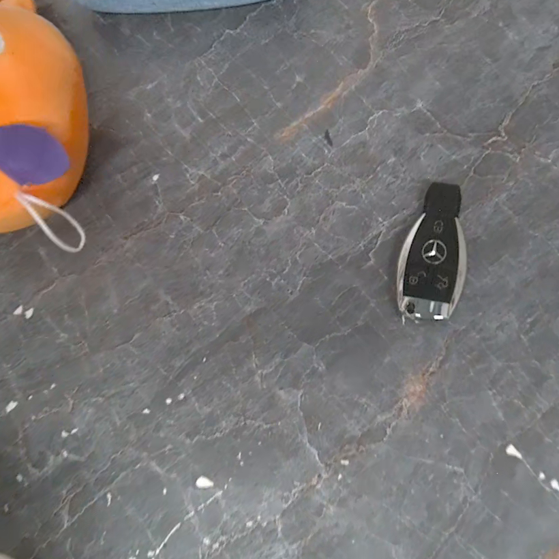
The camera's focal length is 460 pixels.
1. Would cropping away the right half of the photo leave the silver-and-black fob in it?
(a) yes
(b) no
b
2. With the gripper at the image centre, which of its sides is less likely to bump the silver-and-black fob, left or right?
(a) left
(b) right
a
